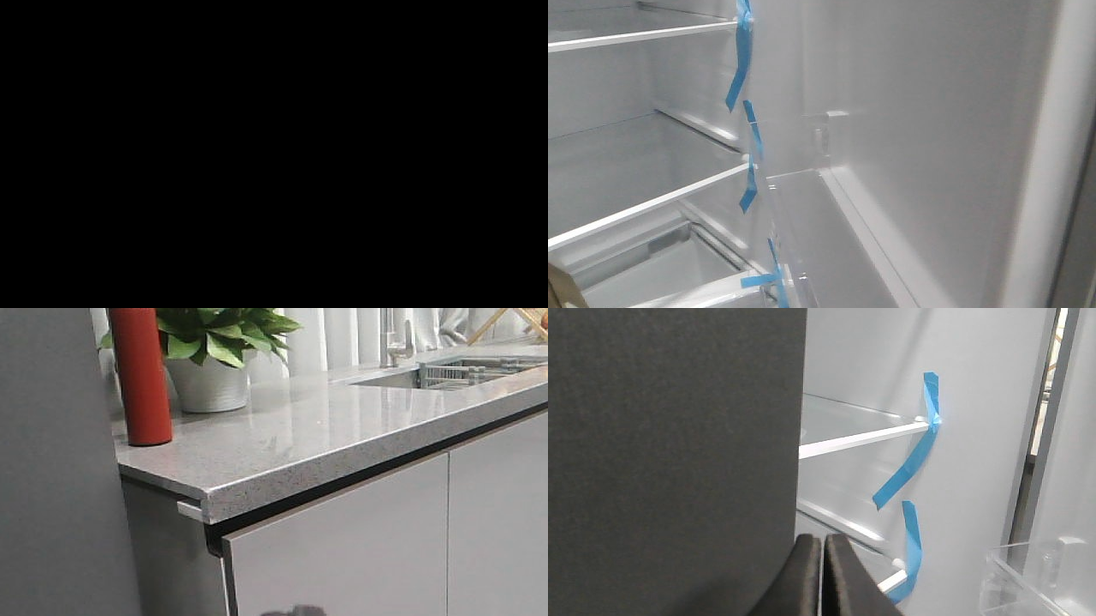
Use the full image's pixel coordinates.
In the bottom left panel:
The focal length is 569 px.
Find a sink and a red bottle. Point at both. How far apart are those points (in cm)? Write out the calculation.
Sink: at (465, 368), depth ≈ 152.8 cm
Red bottle: at (139, 362), depth ≈ 81.8 cm
Difference in the image plane ≈ 69.4 cm
Depth difference = 152.8 - 81.8 = 71.0 cm
Straight-line distance = √(difference in the image plane² + depth difference²) = √(69.4² + 71.0²) = 99.3 cm
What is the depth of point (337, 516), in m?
0.797
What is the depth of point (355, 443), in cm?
80.2
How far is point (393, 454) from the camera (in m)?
0.859
